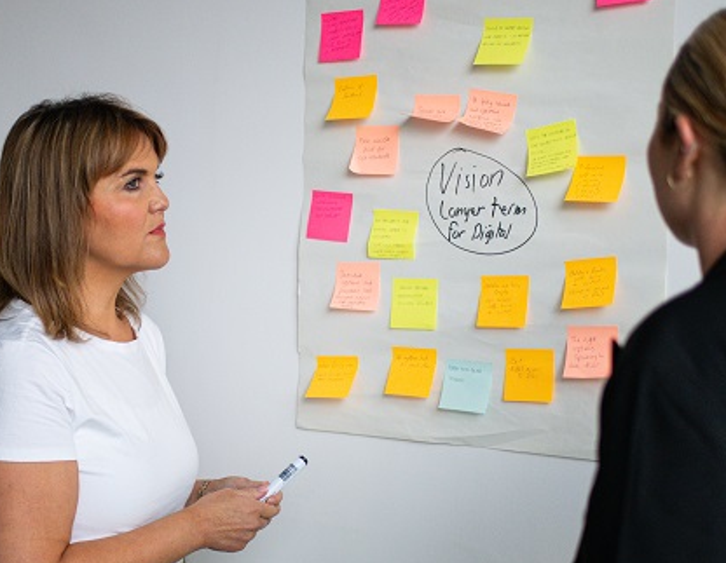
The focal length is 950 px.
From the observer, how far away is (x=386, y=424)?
1837 mm

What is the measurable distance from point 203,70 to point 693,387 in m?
1.54

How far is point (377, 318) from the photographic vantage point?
1.85m

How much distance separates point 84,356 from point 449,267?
0.68 meters

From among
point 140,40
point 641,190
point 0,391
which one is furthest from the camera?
point 140,40

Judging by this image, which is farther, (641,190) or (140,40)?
(140,40)

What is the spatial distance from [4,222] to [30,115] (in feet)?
0.57

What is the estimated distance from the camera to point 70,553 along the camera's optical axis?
4.33 feet

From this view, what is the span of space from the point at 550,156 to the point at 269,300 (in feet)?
2.19

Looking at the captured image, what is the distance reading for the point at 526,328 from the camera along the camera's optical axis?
169cm

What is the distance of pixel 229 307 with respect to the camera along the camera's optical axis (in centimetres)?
203

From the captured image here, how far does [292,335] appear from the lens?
197 cm

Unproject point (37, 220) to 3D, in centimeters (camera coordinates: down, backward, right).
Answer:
(-9, -147, -49)

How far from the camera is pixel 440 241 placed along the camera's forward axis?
179 cm

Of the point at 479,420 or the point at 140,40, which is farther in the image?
the point at 140,40

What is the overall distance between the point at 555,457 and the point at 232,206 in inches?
33.6

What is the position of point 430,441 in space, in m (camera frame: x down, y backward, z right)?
(0.30, -1.79, 0.13)

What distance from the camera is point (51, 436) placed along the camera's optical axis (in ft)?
4.32

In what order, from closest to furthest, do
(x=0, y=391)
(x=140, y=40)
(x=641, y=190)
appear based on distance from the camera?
(x=0, y=391), (x=641, y=190), (x=140, y=40)

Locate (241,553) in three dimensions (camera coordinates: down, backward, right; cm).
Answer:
(57, -200, -25)

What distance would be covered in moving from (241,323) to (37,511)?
786 millimetres

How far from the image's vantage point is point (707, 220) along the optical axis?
0.83 metres

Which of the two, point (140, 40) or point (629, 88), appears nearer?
point (629, 88)
